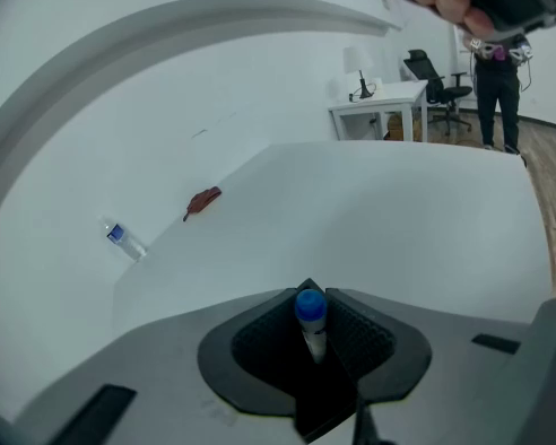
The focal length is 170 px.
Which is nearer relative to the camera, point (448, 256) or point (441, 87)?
point (448, 256)

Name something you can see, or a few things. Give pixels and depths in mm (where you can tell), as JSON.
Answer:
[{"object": "water bottle", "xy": [124, 240]}, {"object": "blue cap", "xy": [310, 310], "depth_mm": 90}]

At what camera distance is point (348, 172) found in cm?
37.8

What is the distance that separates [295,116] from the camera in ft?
2.694

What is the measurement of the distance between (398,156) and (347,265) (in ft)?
1.022

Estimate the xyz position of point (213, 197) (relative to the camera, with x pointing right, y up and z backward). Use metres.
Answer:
(-0.241, 0.091, -0.618)

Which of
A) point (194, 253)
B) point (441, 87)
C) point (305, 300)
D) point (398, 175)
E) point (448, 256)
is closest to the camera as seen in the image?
point (305, 300)

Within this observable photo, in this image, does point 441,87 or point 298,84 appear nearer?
point 298,84

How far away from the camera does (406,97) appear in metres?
0.587

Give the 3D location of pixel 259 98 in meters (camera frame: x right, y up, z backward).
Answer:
(-0.103, 0.561, -0.672)

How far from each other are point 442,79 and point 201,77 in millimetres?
2910

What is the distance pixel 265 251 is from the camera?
1.092 ft

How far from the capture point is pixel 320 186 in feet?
1.278

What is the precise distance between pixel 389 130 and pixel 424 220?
230.8cm

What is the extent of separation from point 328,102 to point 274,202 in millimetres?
948

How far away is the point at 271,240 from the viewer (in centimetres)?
34.6

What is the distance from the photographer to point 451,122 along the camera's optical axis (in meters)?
1.466

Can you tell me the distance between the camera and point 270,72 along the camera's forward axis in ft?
2.128
